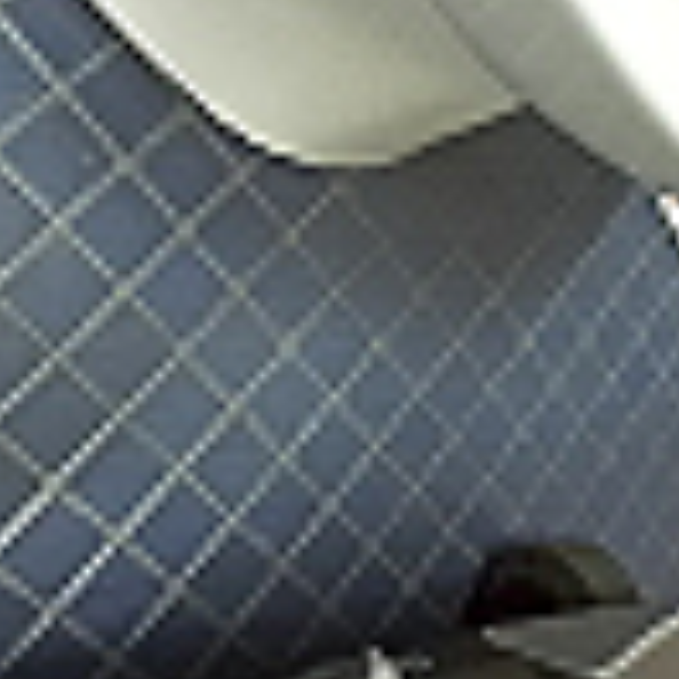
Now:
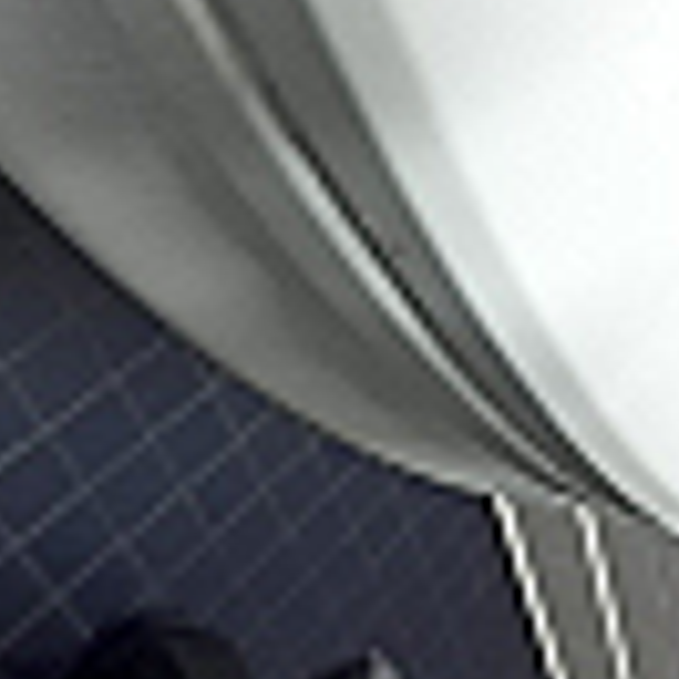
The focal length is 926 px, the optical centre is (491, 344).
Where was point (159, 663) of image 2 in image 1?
[549, 566]
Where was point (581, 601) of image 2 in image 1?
out of view
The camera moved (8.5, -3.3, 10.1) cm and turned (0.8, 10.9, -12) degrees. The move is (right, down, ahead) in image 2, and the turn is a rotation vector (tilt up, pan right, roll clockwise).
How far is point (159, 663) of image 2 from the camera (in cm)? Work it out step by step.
Same point in image 1: (549, 566)
Lens distortion: small
Corrected for the turn = (549, 566) rotated by (-0.8, -10.9, 12) degrees = (324, 571)
Disparity in x = 324 - 159 = 165 px
Pixels from centre = 324 - 491 = -167 px
Depth = (focal length * move right - pixels from centre * move ahead) / disparity = (926 * 8.5 - (-167) * 10.1) / 165 = (7871 - (-1686.7)) / 165 = 9557.7 / 165 = 57.9 cm
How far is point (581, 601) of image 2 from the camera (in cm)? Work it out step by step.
Same point in image 1: out of view, so can't triangulate
Depth ≈ 99.0 cm
